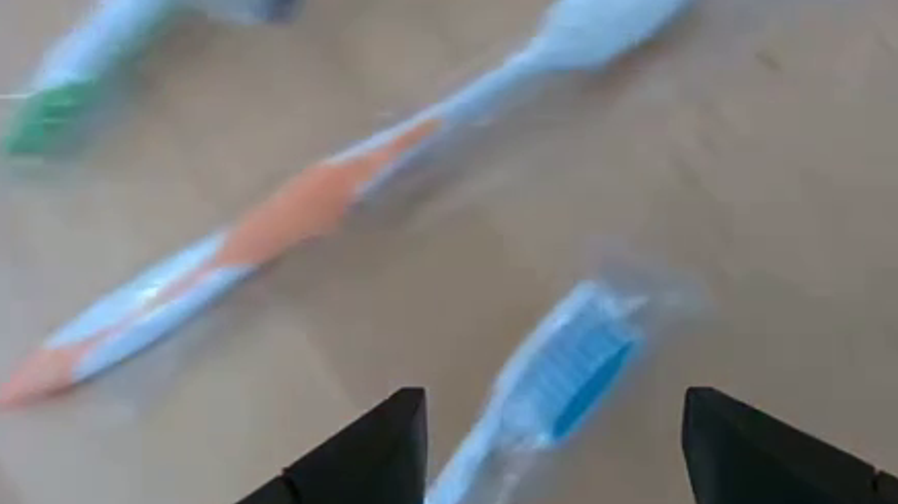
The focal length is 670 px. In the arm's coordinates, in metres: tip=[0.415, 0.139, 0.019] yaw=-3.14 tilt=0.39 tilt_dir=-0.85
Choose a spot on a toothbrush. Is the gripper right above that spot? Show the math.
Toothbrush: pixel (619, 7)
Spot straight below the gripper: (577, 398)
Offset right in the image ~ 0.006 m
Offset up in the image ~ 0.069 m
Image right, in the arm's axes = (cos(yaw), sin(yaw)) = (cos(-3.14), sin(-3.14)) = (-1.000, -0.002)
Image up, in the arm's axes = (-sin(yaw), cos(yaw)) = (0.002, -1.000)
Move = offset right * image right + offset up * image up = 0.006 * (-1.000, -0.002) + 0.069 * (0.002, -1.000) = (-0.006, -0.069) m
Goal = tip + move = (0.415, 0.139) + (-0.006, -0.069) = (0.409, 0.070) m
Distance to move = sqrt((-0.006)**2 + (-0.069)**2) = 0.069 m
Lined up (within 0.02 m)? 0.069 >= 0.02, so no
